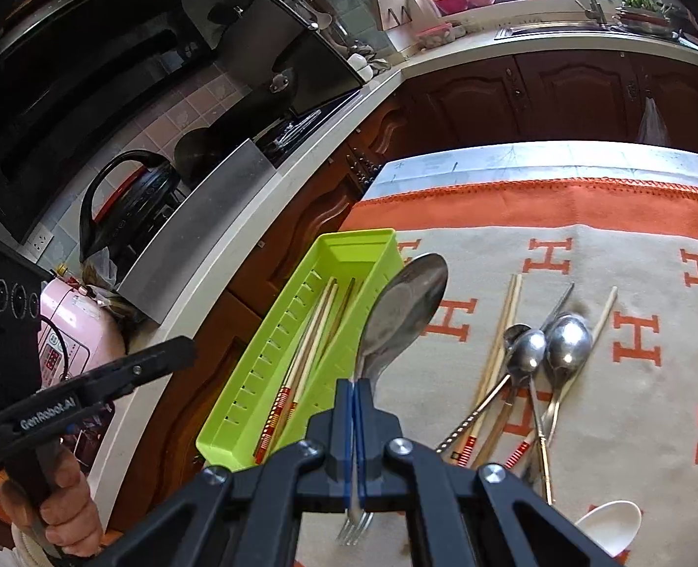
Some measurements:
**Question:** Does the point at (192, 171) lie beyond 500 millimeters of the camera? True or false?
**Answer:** True

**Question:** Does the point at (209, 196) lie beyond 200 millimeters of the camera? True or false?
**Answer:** True

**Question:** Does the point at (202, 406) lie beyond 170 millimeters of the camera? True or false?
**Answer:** True

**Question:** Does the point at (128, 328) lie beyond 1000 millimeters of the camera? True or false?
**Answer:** False

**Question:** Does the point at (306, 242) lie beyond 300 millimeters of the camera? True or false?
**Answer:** True

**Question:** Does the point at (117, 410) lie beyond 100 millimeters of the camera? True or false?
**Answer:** True

